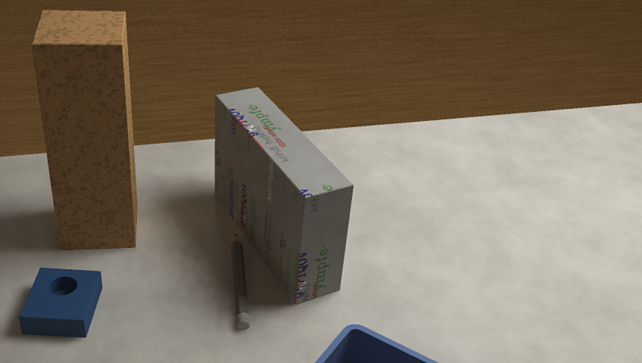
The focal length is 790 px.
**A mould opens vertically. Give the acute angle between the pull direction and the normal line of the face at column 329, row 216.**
around 90°

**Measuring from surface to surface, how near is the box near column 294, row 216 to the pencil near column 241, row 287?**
around 9 mm

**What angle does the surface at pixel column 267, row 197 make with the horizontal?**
around 90°

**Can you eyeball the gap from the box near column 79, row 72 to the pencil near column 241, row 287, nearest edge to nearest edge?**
around 89 mm

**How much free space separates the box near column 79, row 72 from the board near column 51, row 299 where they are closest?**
around 45 mm

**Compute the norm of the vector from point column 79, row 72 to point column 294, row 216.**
around 208 mm

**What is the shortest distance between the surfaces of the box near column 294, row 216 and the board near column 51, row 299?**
around 144 mm

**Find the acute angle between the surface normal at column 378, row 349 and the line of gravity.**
around 90°

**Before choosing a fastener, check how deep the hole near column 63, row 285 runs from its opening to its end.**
around 14 mm

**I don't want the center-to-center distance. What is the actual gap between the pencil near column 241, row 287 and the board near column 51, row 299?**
around 115 mm

